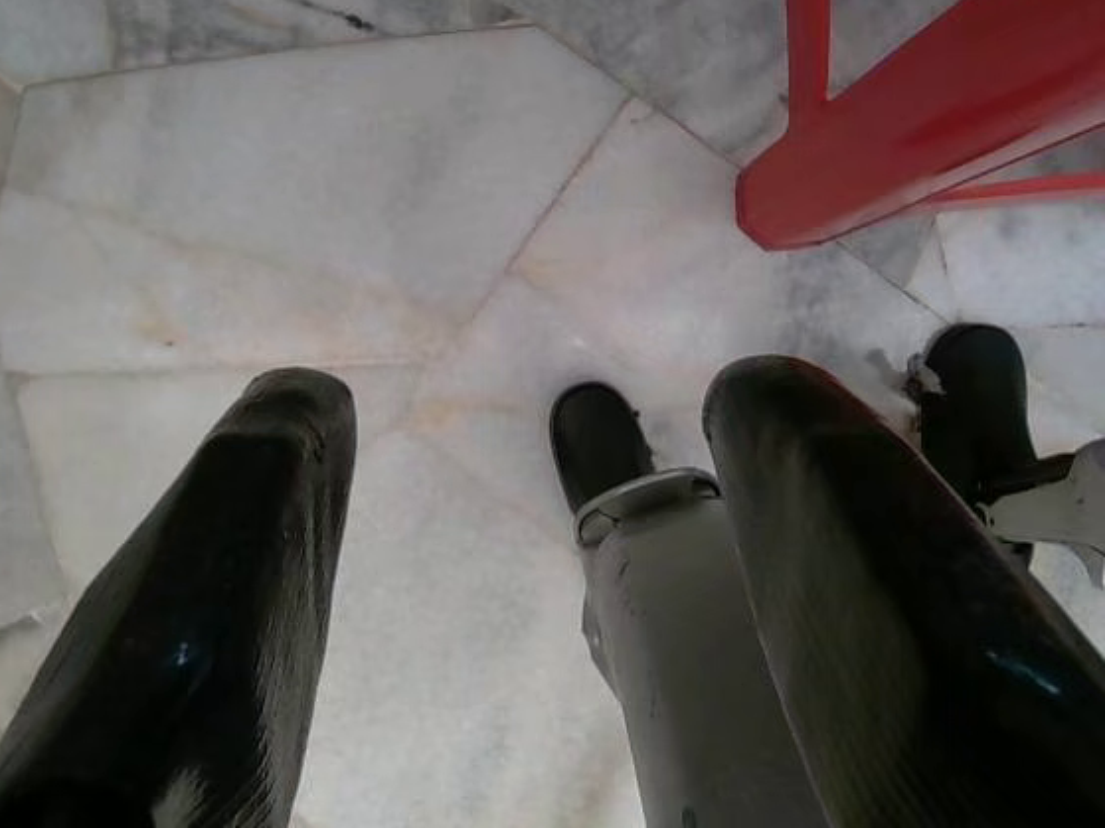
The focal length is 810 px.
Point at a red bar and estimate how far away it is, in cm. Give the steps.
Location: (971, 125)
Edges: (909, 42), (999, 167)
Apparent span = √((999 - 909)² + (167 - 42)²) = 154 px
Physical span ≈ 7.3 cm
Distance = focal length · physical span / apparent span = 810 · 7.3 / 154 = 38.4 cm
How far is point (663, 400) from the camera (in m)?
0.638
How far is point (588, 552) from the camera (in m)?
0.330
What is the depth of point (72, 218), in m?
0.655
